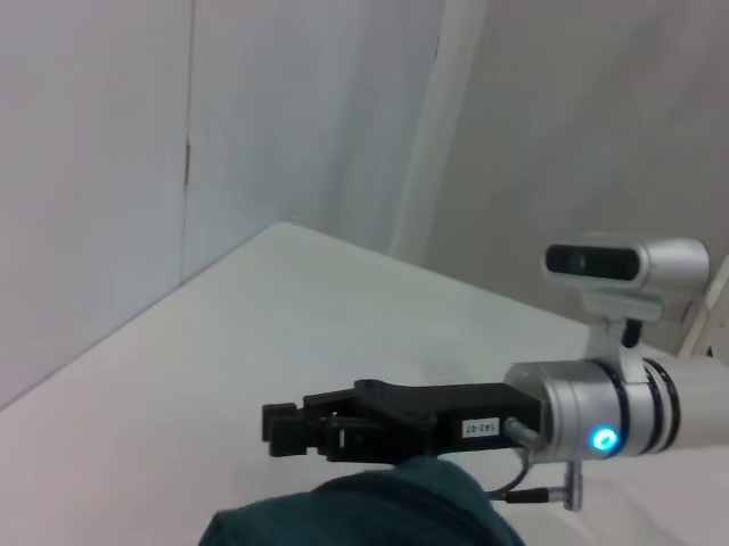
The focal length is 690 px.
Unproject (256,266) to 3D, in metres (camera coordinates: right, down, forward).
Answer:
(-0.106, -0.010, 0.728)

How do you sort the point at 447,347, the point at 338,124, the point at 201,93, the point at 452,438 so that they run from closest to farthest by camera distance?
the point at 452,438 < the point at 201,93 < the point at 447,347 < the point at 338,124

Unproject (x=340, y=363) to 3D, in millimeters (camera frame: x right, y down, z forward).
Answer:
(-16, 78, 619)

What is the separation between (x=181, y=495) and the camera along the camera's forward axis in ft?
1.534

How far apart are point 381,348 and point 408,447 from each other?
27.8 centimetres

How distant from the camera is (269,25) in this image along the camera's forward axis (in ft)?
2.117

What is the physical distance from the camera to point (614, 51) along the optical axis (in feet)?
4.428

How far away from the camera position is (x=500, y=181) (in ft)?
5.004

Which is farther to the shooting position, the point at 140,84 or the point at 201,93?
the point at 201,93

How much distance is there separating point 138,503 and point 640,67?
4.096ft

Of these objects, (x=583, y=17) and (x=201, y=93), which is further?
(x=583, y=17)

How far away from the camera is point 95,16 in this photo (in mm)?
442

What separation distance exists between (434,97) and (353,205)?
336 millimetres

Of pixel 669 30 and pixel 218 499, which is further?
pixel 669 30

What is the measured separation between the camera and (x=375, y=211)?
1186 mm

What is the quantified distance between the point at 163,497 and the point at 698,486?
42.6 cm

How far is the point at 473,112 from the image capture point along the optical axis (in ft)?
4.913

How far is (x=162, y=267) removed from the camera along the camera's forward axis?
62.7 cm

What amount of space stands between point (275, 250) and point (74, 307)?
0.877 ft

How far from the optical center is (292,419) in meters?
0.389

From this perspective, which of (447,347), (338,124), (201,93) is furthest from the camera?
(338,124)

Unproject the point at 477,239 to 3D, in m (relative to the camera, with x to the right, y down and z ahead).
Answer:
(0.275, -0.085, 1.588)

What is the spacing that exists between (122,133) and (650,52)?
114.1cm
